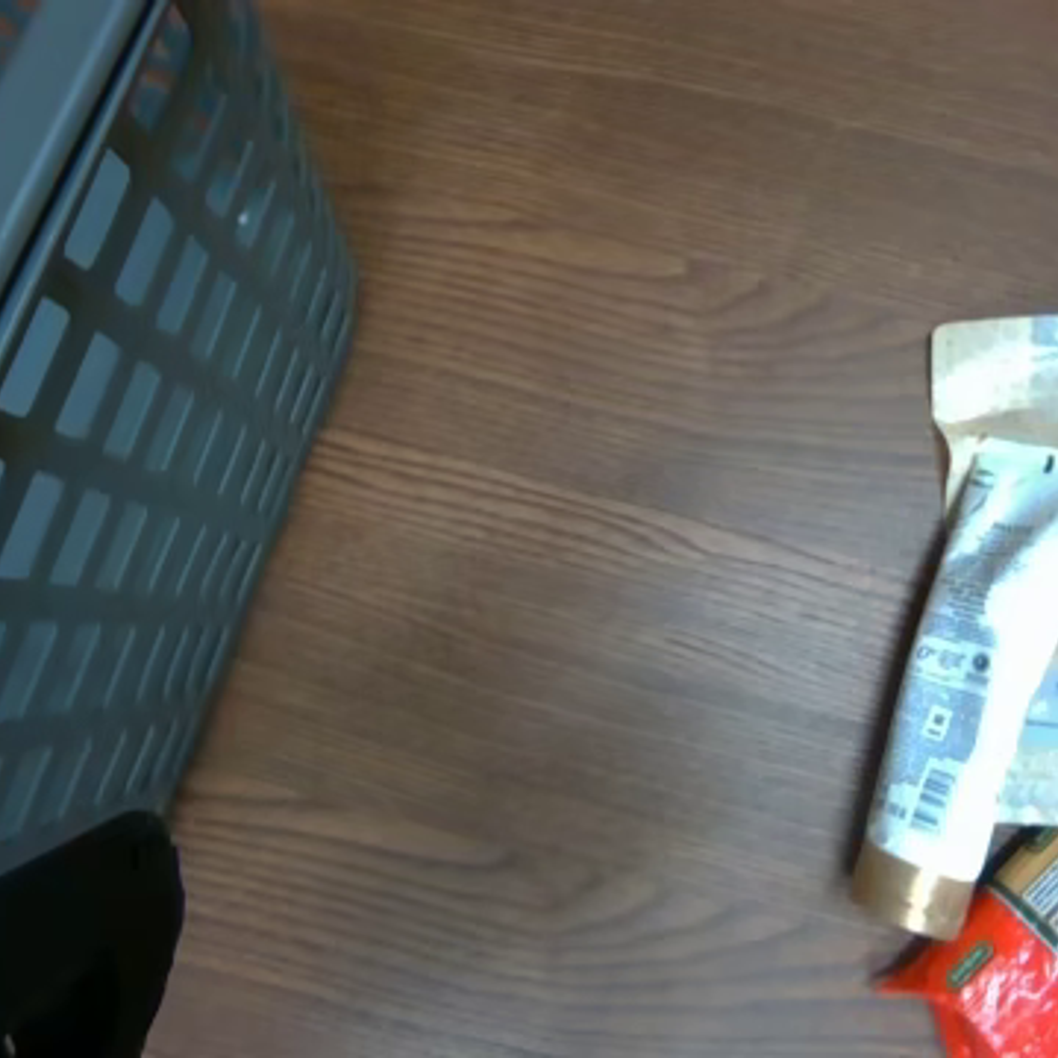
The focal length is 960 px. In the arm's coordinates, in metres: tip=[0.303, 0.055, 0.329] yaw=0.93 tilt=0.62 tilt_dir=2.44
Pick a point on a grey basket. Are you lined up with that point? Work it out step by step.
Grey basket: at (39, 277)
Going straight down, the gripper lands at: (631, 726)
Offset right in the picture ≈ -0.120 m
Offset up in the picture ≈ 0.097 m
Picture right, in the arm's axes = (cos(yaw), sin(yaw)) = (cos(0.93), sin(0.93)) = (0.598, 0.802)
Picture up, in the arm's axes = (-sin(yaw), cos(yaw)) = (-0.802, 0.598)
Move = offset right × picture right + offset up × picture up = -0.120 × (0.598, 0.802) + 0.097 × (-0.802, 0.598) = (-0.150, -0.038) m
New position = tip + move = (0.303, 0.055) + (-0.150, -0.038) = (0.153, 0.017) m
Length of the move = √((-0.150)² + (-0.038)²) = 0.155 m
Lined up (within 0.02 m)? 0.155 ≥ 0.02, so no
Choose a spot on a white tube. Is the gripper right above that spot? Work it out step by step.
White tube: at (1047, 495)
Going straight down, the gripper lands at: (631, 726)
Offset right in the picture ≈ 0.177 m
Offset up in the picture ≈ 0.101 m
Picture right, in the arm's axes = (cos(yaw), sin(yaw)) = (cos(0.93), sin(0.93)) = (0.598, 0.802)
Picture up, in the arm's axes = (-sin(yaw), cos(yaw)) = (-0.802, 0.598)
Move = offset right × picture right + offset up × picture up = 0.177 × (0.598, 0.802) + 0.101 × (-0.802, 0.598) = (0.025, 0.202) m
New position = tip + move = (0.303, 0.055) + (0.025, 0.202) = (0.328, 0.257) m
Length of the move = √(0.025² + 0.202²) = 0.204 m
Lined up (within 0.02 m)? 0.204 ≥ 0.02, so no
